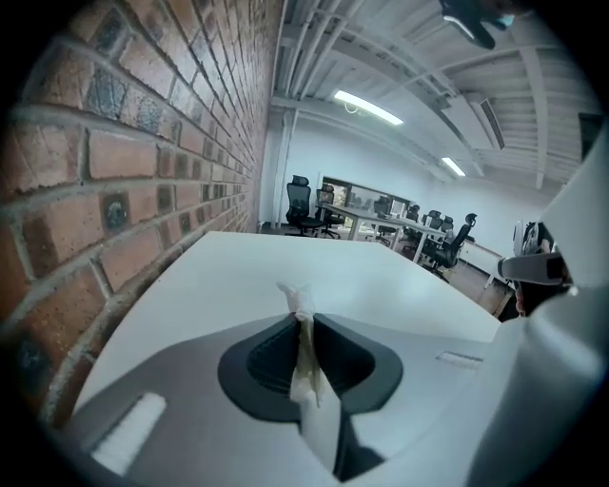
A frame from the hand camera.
Compute the depth of the spot at (326, 205) in camera coordinates. Use m. Leave out the unit. 2.45
Compare the spot at (338, 203) with the spot at (271, 165): which one is closer to the camera? spot at (271, 165)
So how far is the spot at (266, 224) from the spot at (271, 165) in m? Leave out the unit. 1.33
From the camera's viewpoint, is the spot at (411, 130) closer in than the spot at (300, 266)? Yes or no? No
